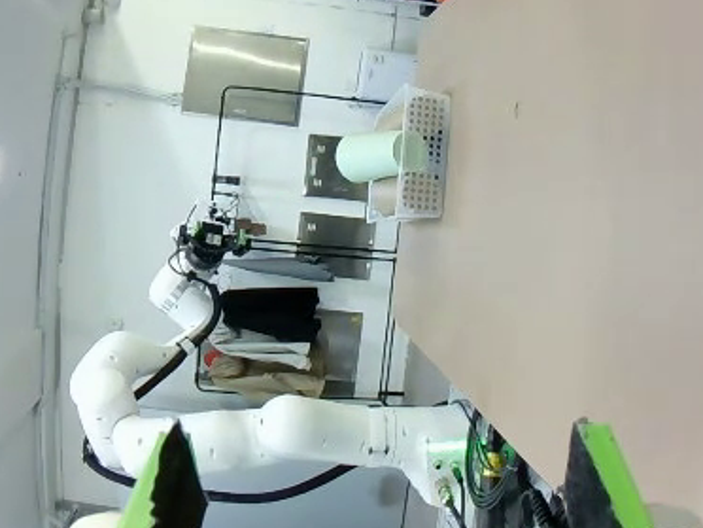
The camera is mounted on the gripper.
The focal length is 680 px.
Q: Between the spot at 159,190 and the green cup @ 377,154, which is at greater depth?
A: spot at 159,190
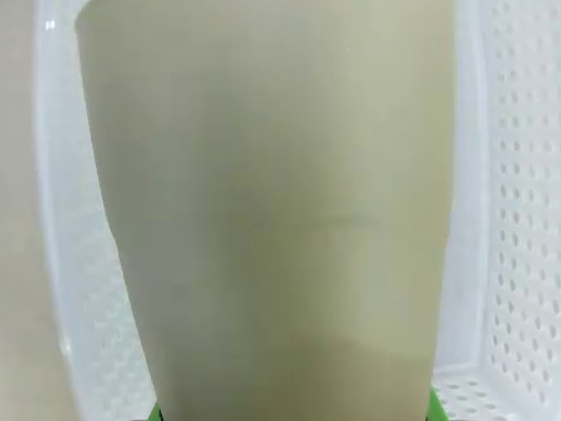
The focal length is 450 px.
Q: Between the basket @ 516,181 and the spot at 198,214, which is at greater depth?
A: basket @ 516,181
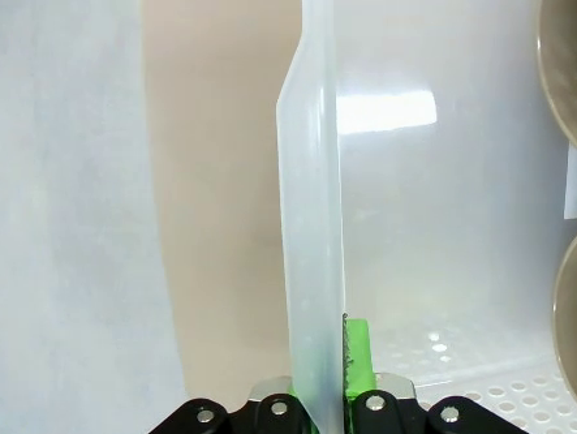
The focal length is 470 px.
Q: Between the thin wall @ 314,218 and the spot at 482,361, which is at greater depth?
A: spot at 482,361
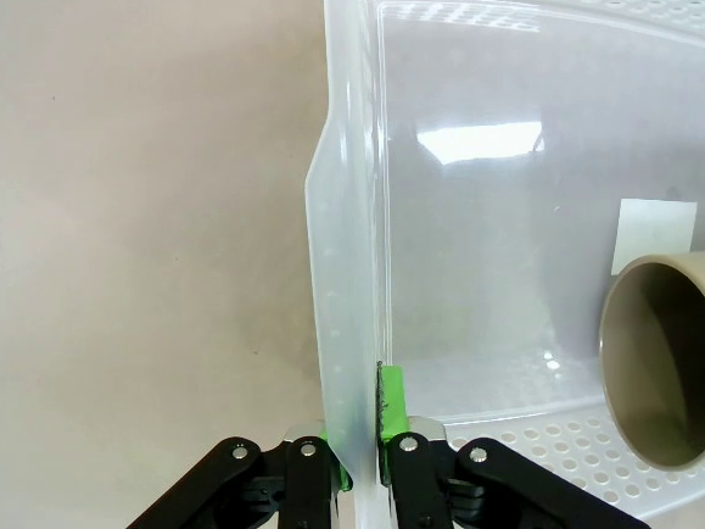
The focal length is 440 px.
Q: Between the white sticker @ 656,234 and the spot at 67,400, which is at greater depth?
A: spot at 67,400
